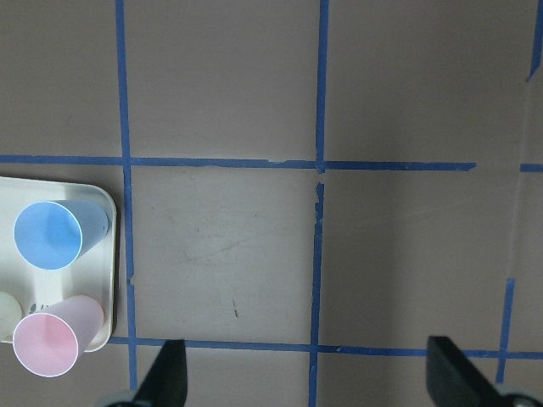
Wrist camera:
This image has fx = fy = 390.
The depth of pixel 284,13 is 17.9 inches.
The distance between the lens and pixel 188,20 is 18.2 inches.
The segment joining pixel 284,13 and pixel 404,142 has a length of 8.1 inches.
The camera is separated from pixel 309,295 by 19.8 inches.
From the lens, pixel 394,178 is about 18.8 inches away.
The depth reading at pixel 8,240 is 20.0 inches.
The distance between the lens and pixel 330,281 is 19.7 inches.
